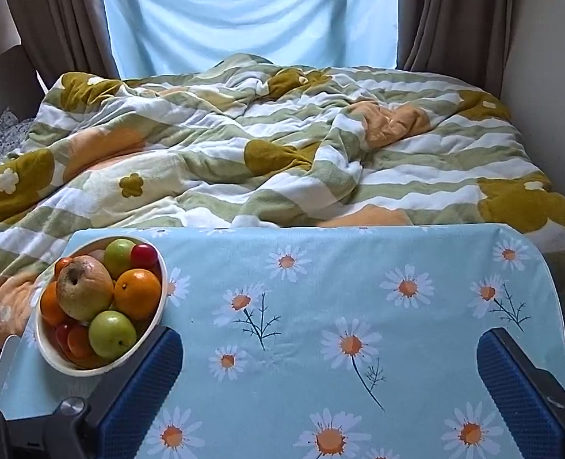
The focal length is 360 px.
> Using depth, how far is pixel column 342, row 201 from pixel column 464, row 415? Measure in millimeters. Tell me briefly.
From pixel column 342, row 201 to pixel column 464, row 415 it is 539 mm.
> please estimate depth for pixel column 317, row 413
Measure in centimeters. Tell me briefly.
Pixel column 317, row 413 lies at roughly 29.8 cm from the camera.
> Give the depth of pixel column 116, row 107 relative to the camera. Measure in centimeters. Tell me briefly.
Pixel column 116, row 107 has a depth from the camera of 92.9 cm.
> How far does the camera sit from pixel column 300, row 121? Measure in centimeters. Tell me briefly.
The depth of pixel column 300, row 121 is 99.7 cm.
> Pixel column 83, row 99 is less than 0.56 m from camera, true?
no
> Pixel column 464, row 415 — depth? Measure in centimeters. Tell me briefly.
The estimated depth of pixel column 464, row 415 from the camera is 27.1 cm.
